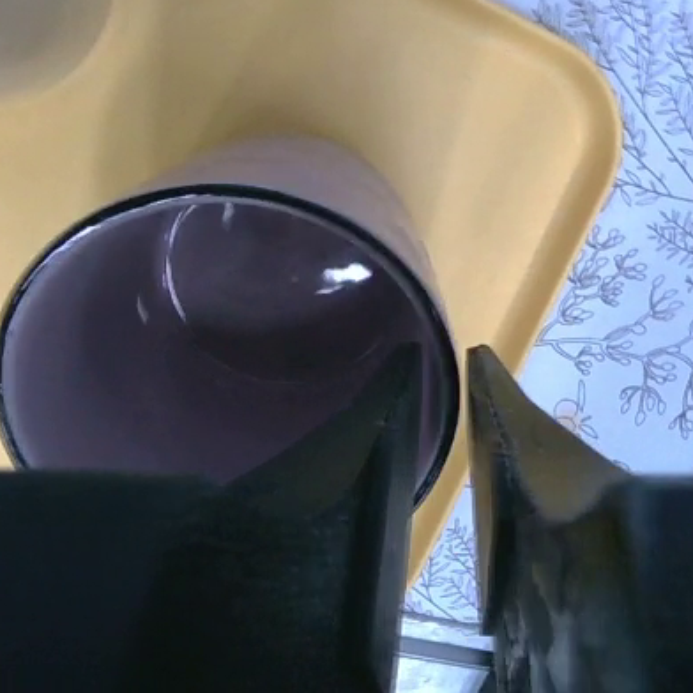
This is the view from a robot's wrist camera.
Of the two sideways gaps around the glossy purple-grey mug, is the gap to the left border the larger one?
No.
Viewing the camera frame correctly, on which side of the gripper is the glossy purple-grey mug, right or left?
Left.
